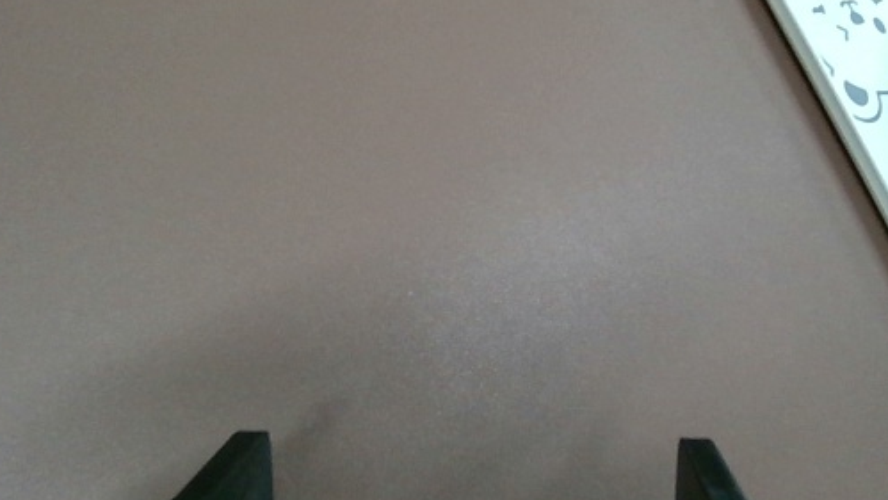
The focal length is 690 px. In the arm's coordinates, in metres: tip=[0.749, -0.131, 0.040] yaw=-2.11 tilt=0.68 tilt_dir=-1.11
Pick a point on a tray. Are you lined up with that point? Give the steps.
Tray: pixel (876, 2)
Where the gripper would land if lowered straight down: (429, 491)
Gap right in the image ≈ 0.257 m
Gap up in the image ≈ 0.270 m
Image right, in the arm's axes = (cos(yaw), sin(yaw)) = (cos(-2.11), sin(-2.11)) = (-0.513, -0.858)
Image up, in the arm's axes = (-sin(yaw), cos(yaw)) = (0.858, -0.513)
Move = gap right × image right + gap up × image up = 0.257 × (-0.513, -0.858) + 0.270 × (0.858, -0.513) = (0.100, -0.359) m
Target = tip + move = (0.749, -0.131) + (0.100, -0.359) = (0.849, -0.490) m
Distance to move = √(0.100² + (-0.359)²) = 0.373 m
Lined up (within 0.02 m)? 0.373 ≥ 0.02, so no
